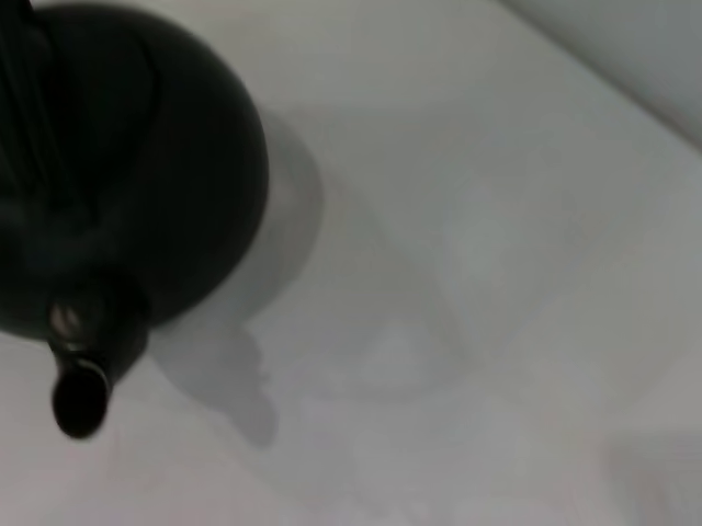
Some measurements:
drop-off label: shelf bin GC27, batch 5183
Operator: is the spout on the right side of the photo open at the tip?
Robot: the spout is actually on the left side of the photo, and its tip looks open.
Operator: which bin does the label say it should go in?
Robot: it should go in bin GC27.
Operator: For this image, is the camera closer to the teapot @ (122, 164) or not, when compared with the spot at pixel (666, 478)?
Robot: Yes.
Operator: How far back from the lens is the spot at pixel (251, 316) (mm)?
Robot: 258
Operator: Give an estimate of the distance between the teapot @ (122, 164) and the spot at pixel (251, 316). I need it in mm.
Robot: 82
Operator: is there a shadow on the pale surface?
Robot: yes, there's a soft grey shadow on it.
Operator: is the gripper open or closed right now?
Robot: can't tell, no gripper in view
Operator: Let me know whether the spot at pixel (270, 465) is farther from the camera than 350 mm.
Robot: No.
